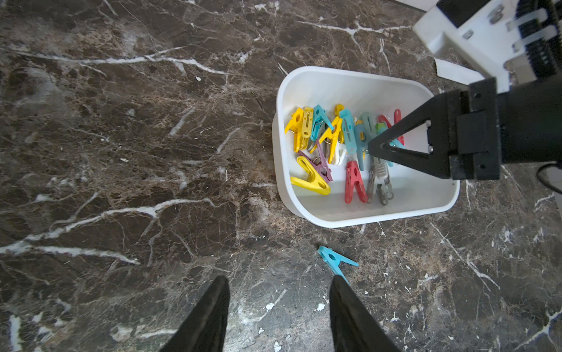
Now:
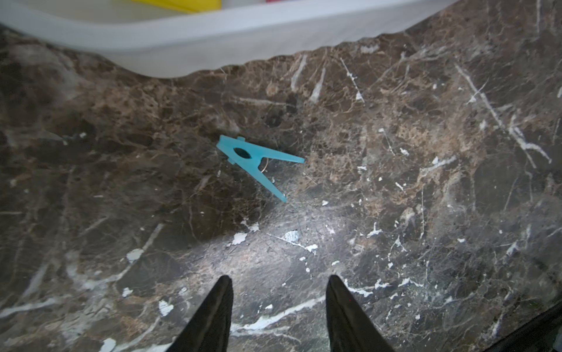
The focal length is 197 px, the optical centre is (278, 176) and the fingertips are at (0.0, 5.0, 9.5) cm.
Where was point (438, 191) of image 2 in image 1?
[430, 296]
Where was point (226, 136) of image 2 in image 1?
[323, 246]
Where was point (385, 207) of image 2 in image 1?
[400, 302]
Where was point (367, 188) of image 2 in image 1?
[389, 287]
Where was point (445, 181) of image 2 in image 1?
[434, 290]
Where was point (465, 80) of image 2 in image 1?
[436, 231]
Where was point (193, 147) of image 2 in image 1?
[306, 249]
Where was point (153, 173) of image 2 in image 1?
[287, 260]
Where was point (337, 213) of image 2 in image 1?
[373, 301]
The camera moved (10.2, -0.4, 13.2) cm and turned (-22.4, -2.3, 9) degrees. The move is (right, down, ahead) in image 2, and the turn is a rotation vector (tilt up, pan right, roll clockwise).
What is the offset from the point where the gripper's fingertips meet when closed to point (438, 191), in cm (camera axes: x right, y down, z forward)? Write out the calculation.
Same point in image 1: (430, 296)
Lens distortion: small
With the camera's turn undone = (430, 296) rotated by (22.4, 2.3, -9) degrees = (433, 187)
Shift in x = 433 - 438 = -5 px, too small to triangulate
Estimated depth ≈ 17.8 cm
Right of the camera ≈ 14.6 cm
Down from the camera ≈ 1.3 cm
From the fingertips = (right, down, depth) - fingertips = (14.6, 1.3, 17.8) - (0.0, 5.0, 9.5) = (14.6, -3.7, 8.3) cm
Between the fingers? no
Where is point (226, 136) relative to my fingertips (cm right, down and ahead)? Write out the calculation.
Same point in image 1: (323, 246)
Lens distortion: small
With the camera's turn undone = (323, 246) rotated by (22.4, 2.3, -9) degrees = (333, 159)
Shift in x = 333 - 226 = 107 px
Pixels from centre = 333 - 278 = 55 px
Depth = (focal length × move right - pixels from centre × move ahead) / shift = (197 × 10.2 - 55 × 13.2) / 107 = (2009.4 - 726) / 107 = 1283.4 / 107 = 12.0 cm
Right of the camera ≈ -3.1 cm
Down from the camera ≈ -2.3 cm
From the fingertips = (right, down, depth) - fingertips = (-3.1, -2.3, 12.0) - (0.0, 5.0, 9.5) = (-3.1, -7.3, 2.5) cm
Between the fingers? no
